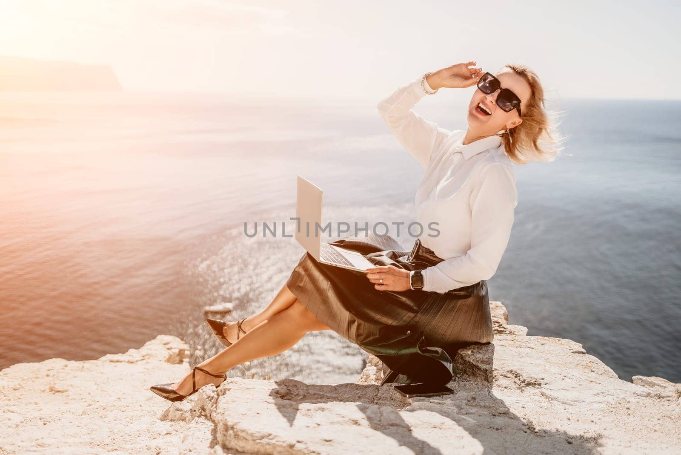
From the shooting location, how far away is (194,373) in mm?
2514

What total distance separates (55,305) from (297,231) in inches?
200

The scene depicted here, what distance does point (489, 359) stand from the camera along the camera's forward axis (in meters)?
2.56

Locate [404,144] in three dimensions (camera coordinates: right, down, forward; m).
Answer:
(0.36, -0.48, 2.85)

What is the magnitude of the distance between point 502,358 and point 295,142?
2089 cm

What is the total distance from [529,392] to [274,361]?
372 centimetres

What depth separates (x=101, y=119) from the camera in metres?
31.4

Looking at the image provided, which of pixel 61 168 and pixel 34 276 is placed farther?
pixel 61 168

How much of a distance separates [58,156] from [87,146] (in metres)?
2.65

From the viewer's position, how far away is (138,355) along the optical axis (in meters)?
4.87

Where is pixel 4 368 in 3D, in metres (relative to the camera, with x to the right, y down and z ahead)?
(-3.24, 1.36, 4.79)

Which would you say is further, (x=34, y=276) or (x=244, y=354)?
(x=34, y=276)

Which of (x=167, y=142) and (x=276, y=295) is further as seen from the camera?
(x=167, y=142)

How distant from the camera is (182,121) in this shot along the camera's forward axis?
116 ft

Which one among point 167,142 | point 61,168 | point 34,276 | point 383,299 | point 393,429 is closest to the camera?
point 393,429

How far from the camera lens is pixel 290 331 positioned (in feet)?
8.11

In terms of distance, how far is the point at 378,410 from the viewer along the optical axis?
2045 millimetres

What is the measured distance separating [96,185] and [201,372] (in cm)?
1095

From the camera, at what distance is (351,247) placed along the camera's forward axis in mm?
2723

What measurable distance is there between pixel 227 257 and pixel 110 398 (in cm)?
446

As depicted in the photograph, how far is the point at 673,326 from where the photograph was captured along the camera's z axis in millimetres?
7488

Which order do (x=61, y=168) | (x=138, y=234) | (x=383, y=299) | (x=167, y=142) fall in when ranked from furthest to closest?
1. (x=167, y=142)
2. (x=61, y=168)
3. (x=138, y=234)
4. (x=383, y=299)

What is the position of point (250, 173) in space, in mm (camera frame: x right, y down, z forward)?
(-2594, -1559, 14375)
